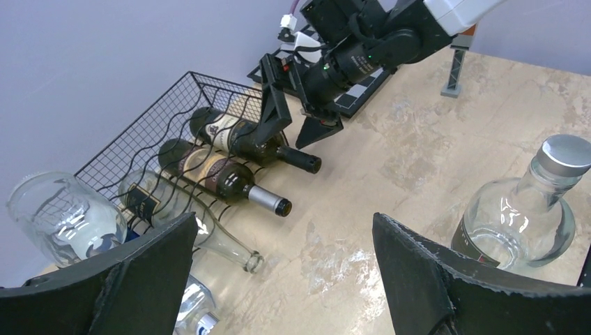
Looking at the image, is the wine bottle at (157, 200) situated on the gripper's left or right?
Left.
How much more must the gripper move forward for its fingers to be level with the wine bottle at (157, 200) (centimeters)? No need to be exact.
21cm.
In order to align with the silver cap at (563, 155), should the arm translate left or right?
Right.
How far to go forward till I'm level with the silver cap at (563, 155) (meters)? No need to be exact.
0.07m.
